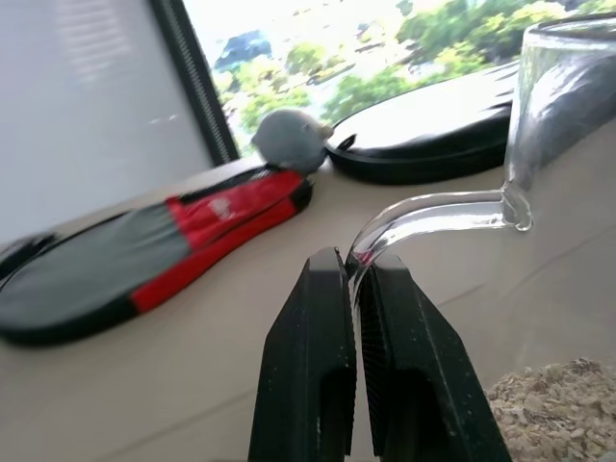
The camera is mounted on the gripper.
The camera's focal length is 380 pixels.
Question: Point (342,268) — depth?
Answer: Point (342,268) has a depth from the camera of 3.2 inches.

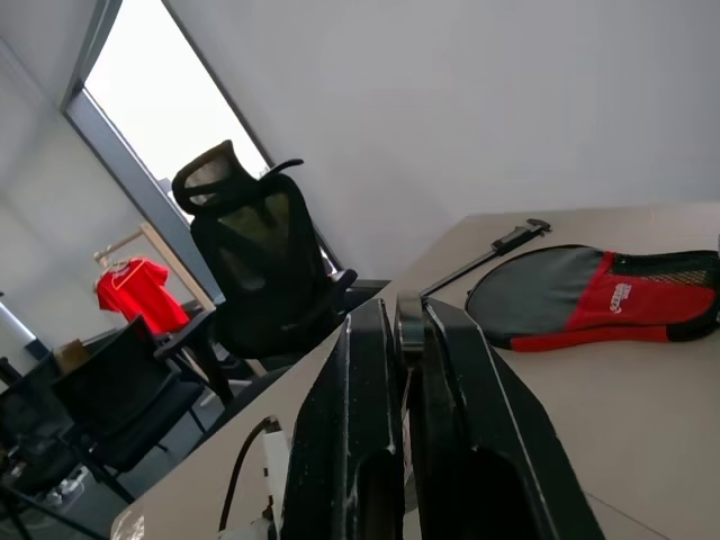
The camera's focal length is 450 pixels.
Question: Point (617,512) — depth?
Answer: Point (617,512) has a depth from the camera of 11.7 inches.

